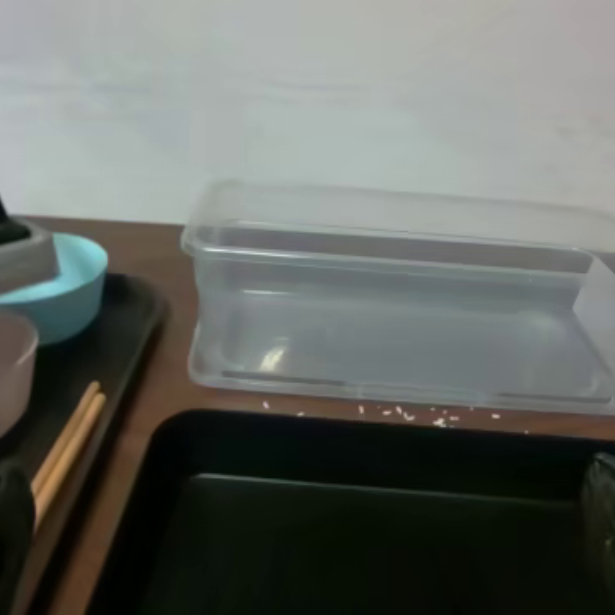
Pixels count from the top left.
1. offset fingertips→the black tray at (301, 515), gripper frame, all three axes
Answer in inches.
Right by 0 inches; down by 6 inches; forward by 6 inches.
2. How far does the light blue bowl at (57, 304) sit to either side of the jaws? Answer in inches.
Left by 6 inches.
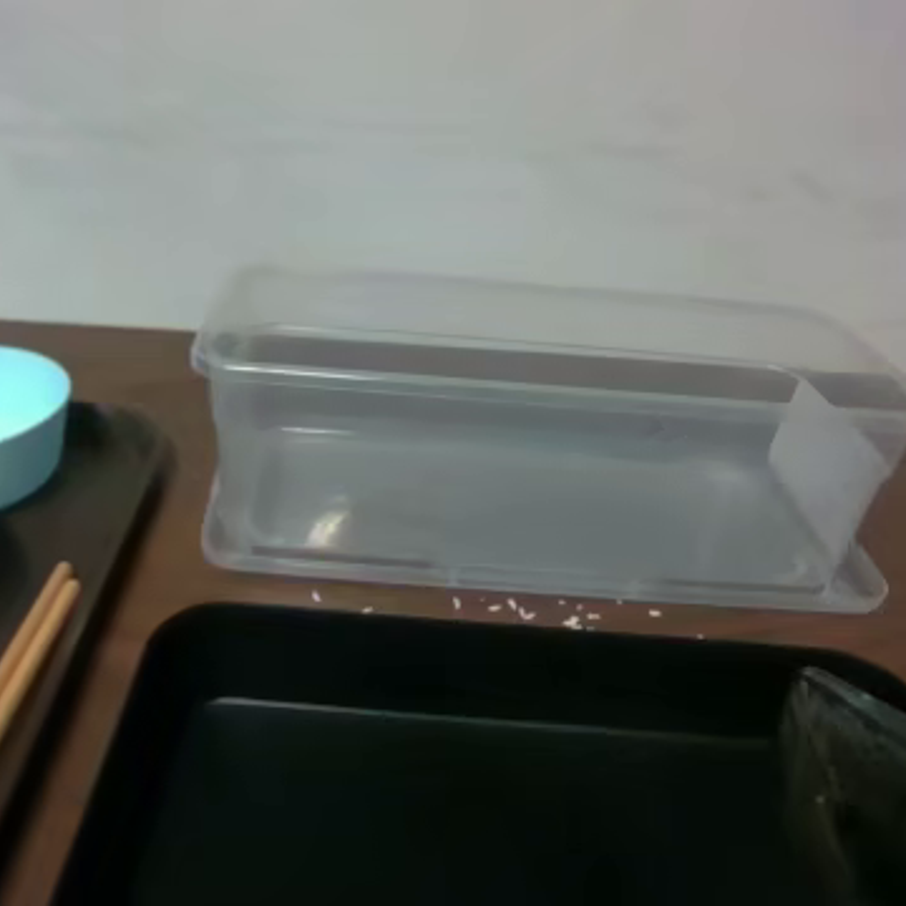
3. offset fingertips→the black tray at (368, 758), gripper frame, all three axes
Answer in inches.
Right by 0 inches; down by 6 inches; forward by 6 inches.
